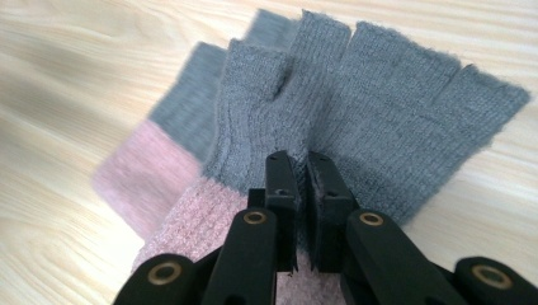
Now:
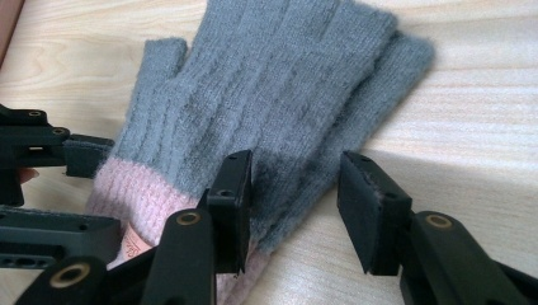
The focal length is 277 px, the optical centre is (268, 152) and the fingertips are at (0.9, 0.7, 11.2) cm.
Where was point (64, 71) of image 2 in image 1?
[56, 15]
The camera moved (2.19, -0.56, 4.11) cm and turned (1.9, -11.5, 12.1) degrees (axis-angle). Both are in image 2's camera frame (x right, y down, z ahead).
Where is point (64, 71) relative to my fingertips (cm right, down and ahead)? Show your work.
Match in image 1: (56, 15)
Lens distortion: small
With the camera's turn undone = (56, 15) rotated by (-1.9, 11.5, -12.1) degrees = (116, 78)
Shift in x = 116 - 64 = 52 px
Pixels from centre = 116 - 268 = -152 px
Depth = (focal length * move right - pixels from centre * move ahead) / shift = (277 * 2.19 - (-152) * 4.11) / 52 = (606.63 - (-624.72)) / 52 = 1231.35 / 52 = 23.7 cm
Right of the camera ~ -17.7 cm
Down from the camera ~ -7.0 cm
From the fingertips = (right, down, depth) - fingertips = (-17.7, -7.0, 23.7) - (0.9, 0.7, 11.2) = (-18.6, -7.7, 12.5) cm
Would closing now pinch that exact spot? no
